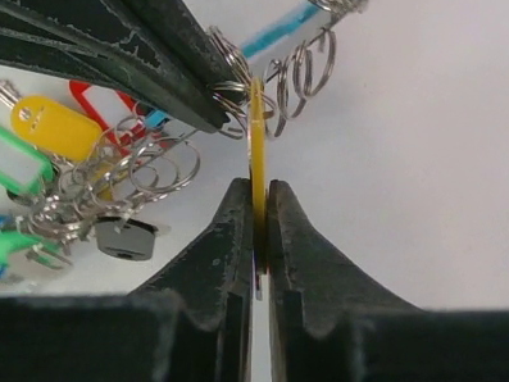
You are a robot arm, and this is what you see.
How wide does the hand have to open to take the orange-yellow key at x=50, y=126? approx. 2.3 centimeters
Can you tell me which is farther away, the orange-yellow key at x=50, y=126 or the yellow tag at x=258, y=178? the orange-yellow key
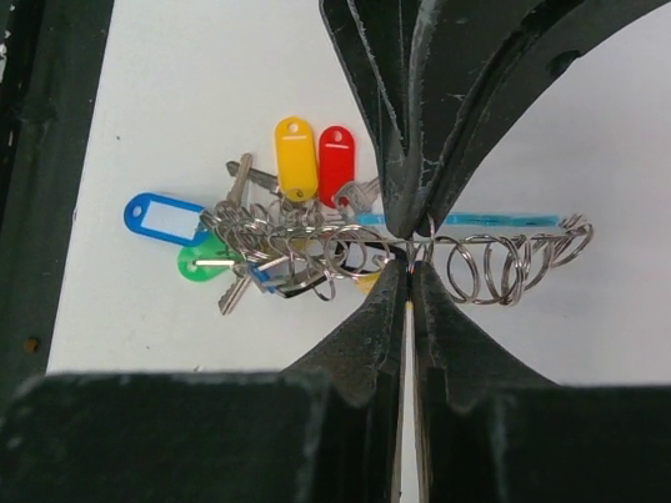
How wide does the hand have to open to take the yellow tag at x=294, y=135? approx. 2.3 centimeters
